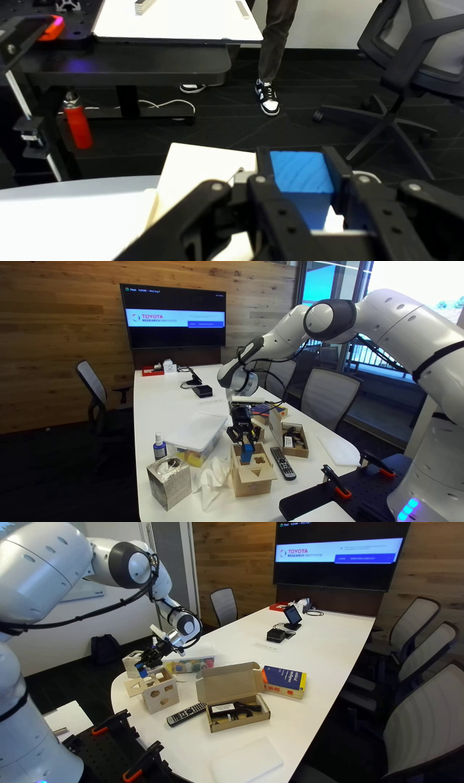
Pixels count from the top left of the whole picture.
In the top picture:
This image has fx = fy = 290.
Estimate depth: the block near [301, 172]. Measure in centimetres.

14.8

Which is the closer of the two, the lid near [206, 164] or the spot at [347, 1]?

lid near [206, 164]

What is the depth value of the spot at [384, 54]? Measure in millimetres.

1160

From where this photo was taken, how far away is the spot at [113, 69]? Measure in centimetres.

30.2

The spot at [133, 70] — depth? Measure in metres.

0.305

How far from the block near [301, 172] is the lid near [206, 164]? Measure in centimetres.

11.2

